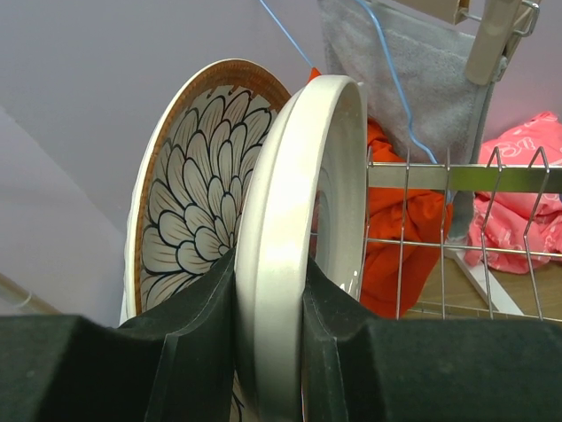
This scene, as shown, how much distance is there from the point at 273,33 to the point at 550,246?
0.556m

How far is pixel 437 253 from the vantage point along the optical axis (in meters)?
0.361

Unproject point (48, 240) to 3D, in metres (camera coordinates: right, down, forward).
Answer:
(-0.398, 0.051, 0.590)

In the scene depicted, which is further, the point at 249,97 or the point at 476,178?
the point at 476,178

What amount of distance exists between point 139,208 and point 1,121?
0.619 metres

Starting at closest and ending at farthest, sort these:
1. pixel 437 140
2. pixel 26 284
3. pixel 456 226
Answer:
pixel 437 140 → pixel 456 226 → pixel 26 284

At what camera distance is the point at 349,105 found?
0.619 feet

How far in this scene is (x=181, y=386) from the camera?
0.060m

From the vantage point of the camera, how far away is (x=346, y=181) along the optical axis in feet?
0.793

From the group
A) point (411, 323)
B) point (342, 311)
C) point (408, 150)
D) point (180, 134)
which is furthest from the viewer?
point (408, 150)

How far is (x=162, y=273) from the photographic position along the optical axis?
0.506ft

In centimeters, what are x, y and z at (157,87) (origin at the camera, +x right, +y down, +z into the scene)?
(-20.2, -20.2, 56.8)

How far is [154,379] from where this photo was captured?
5.3cm

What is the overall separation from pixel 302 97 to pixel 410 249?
279 millimetres

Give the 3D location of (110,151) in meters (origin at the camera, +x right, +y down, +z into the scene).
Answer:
(-0.321, -0.112, 0.651)

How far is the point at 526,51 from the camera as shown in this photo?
57.8cm

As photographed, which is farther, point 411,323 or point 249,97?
point 249,97

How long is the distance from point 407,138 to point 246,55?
12.60 inches

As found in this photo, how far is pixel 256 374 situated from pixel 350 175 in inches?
6.58

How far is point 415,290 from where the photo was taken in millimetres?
420

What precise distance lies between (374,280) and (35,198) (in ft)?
1.855

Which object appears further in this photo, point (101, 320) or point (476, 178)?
point (101, 320)

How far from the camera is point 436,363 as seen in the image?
0.101 feet
